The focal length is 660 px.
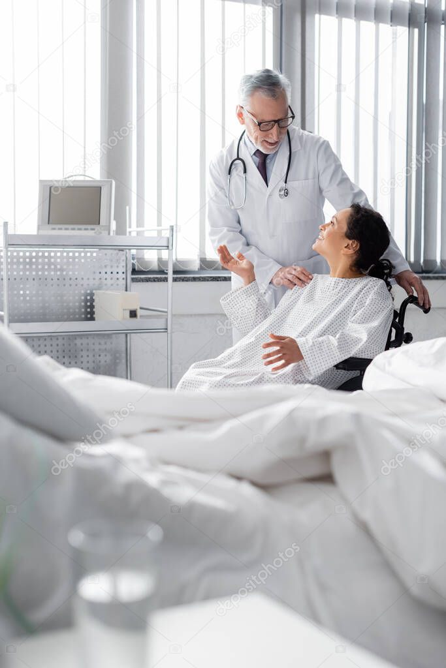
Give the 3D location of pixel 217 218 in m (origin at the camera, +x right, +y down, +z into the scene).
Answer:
(-0.02, -0.43, 2.43)

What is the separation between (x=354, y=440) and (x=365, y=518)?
83 millimetres

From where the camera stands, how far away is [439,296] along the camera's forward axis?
3.56 m

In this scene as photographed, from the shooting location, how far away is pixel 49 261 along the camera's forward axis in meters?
2.74

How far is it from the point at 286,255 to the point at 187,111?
1027mm

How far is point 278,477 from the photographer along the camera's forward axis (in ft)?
2.47

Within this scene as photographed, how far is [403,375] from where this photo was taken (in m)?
1.34

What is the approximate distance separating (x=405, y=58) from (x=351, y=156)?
2.07ft

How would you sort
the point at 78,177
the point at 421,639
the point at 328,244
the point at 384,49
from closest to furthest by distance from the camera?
1. the point at 421,639
2. the point at 328,244
3. the point at 78,177
4. the point at 384,49

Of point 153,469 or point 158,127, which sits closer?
point 153,469

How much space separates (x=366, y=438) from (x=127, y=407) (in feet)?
1.20

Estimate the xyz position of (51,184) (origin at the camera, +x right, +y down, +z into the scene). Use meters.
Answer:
(-0.67, -0.58, 2.57)

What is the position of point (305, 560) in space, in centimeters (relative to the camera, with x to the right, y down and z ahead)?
(8, 23, 67)

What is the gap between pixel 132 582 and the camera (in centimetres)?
40

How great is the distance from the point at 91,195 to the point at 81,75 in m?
0.66

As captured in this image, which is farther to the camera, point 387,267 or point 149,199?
point 149,199

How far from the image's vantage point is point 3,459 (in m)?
0.59

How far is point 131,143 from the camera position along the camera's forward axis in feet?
9.82

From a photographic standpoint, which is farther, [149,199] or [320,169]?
[149,199]

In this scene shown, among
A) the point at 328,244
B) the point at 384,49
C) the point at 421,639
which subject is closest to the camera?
the point at 421,639

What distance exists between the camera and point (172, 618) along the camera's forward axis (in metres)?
0.55

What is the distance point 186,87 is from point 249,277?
130cm

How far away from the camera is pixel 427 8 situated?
3.51 meters
